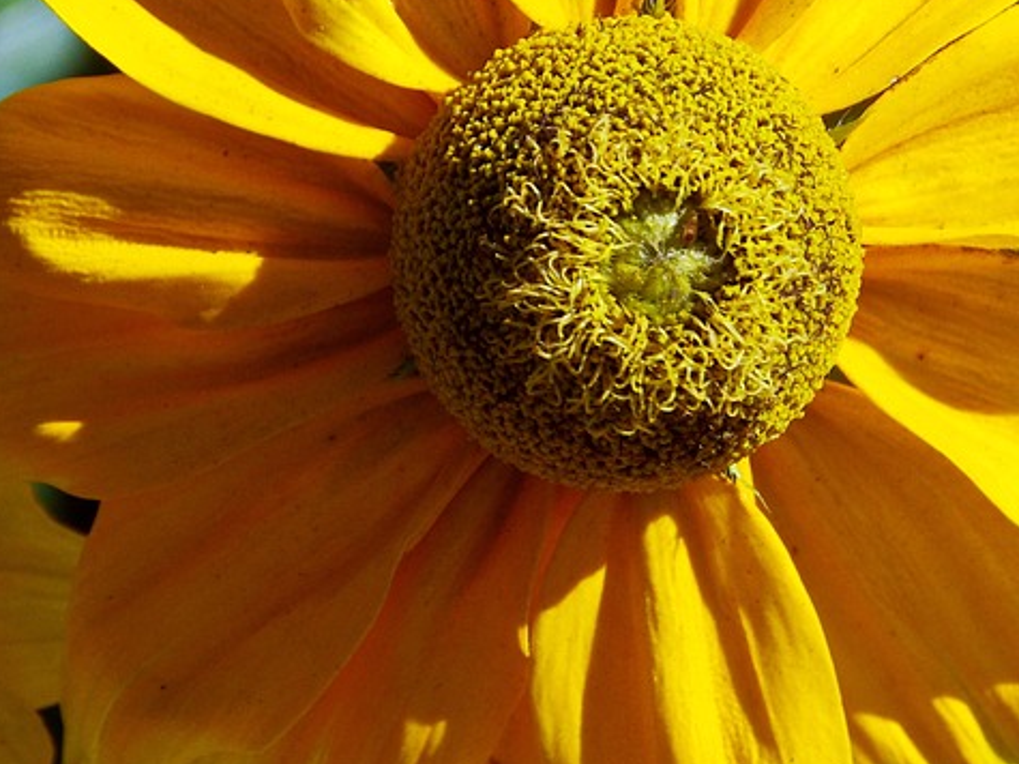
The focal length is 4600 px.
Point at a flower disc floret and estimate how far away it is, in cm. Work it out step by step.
Location: (627, 252)
Opposite edges: (595, 481), (659, 16)
Span in the image = sqrt((659 - 595)**2 + (481 - 16)**2) = 469 px
True span ~ 2.2 cm
Depth = focal length * true span / span in the image = 4600 * 2.2 / 469 = 21.6 cm
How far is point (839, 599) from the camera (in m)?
0.223
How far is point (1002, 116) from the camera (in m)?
0.220
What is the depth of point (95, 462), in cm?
21.5
